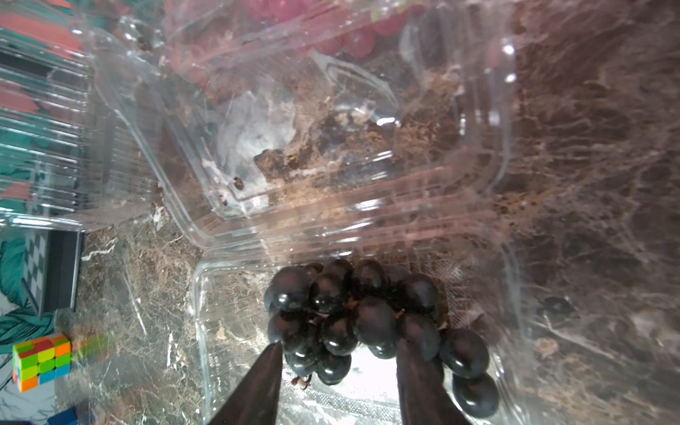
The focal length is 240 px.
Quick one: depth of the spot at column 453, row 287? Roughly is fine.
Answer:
Approximately 5 in
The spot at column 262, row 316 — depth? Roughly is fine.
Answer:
Approximately 8 in
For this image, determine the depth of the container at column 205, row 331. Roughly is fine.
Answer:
Approximately 9 in
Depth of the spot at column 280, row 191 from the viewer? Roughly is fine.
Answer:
Approximately 8 in
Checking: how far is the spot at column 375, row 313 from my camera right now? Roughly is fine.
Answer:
Approximately 4 in
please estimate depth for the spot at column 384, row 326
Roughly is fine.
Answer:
Approximately 4 in
